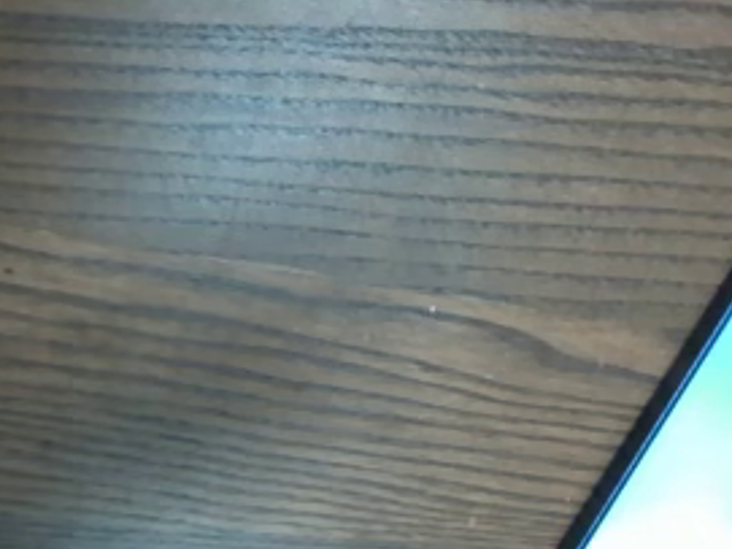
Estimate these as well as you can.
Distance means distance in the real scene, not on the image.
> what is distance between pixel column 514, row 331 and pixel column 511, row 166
1.8 inches.
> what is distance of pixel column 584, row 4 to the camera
9.1 inches.
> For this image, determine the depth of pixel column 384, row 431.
9.3 inches.
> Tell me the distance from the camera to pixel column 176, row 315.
8.5 inches.
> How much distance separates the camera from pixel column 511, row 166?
9.2 inches.
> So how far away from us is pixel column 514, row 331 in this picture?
9.5 inches.
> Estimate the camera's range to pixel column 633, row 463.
10.0 inches.
